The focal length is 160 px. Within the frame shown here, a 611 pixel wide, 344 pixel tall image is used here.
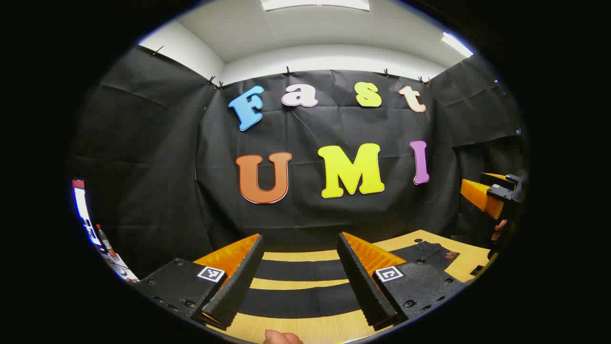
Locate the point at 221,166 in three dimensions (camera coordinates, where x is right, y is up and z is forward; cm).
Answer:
(-51.8, 5.9, 85.6)

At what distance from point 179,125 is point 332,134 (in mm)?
967

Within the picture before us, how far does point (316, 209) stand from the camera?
0.859m

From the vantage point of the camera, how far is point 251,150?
87.7cm

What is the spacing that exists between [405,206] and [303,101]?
3.482ft

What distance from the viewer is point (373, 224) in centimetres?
86.3

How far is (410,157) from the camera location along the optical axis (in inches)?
34.66

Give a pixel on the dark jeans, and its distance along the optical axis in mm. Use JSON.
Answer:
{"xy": [306, 269], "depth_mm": 559}

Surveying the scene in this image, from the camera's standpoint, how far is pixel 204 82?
754 millimetres

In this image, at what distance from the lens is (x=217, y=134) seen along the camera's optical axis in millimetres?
863

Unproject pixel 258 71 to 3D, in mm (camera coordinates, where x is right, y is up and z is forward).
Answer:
(-376, 960, 931)

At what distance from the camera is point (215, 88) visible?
881 millimetres

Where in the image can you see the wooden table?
(306,329)

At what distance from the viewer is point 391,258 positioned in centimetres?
8.1

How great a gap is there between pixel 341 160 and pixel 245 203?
64.0 cm

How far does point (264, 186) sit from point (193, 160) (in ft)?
1.722
